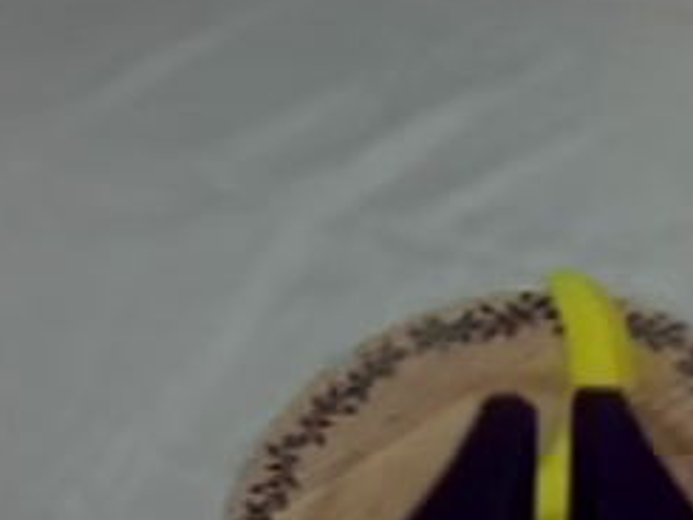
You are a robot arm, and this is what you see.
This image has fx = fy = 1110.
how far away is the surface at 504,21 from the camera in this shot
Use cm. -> The camera is 70.3cm from the surface at 504,21.
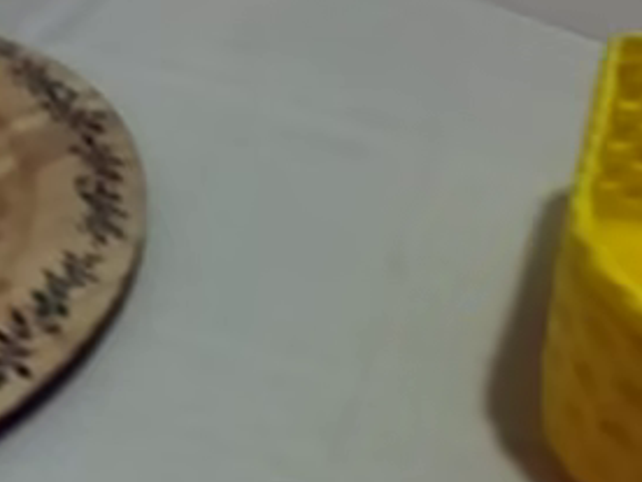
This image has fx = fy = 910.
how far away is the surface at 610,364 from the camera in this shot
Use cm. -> The camera is 26.4cm from the surface at 610,364.
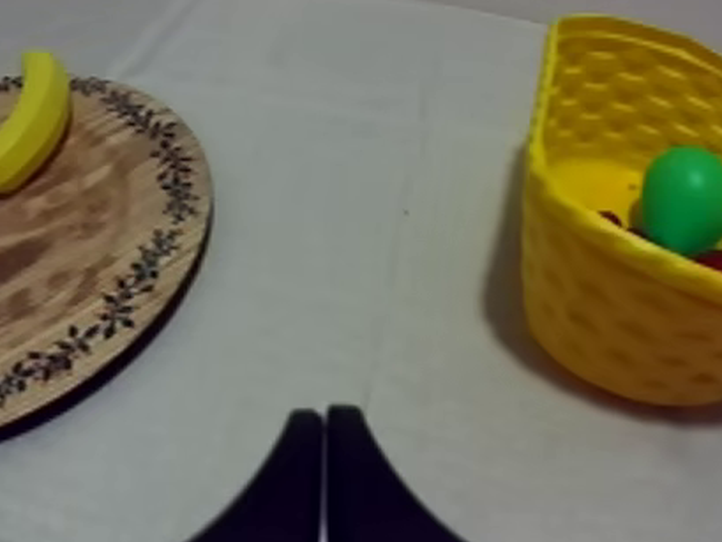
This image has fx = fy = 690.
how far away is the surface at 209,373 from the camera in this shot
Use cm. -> The camera is 31.0cm from the surface at 209,373.
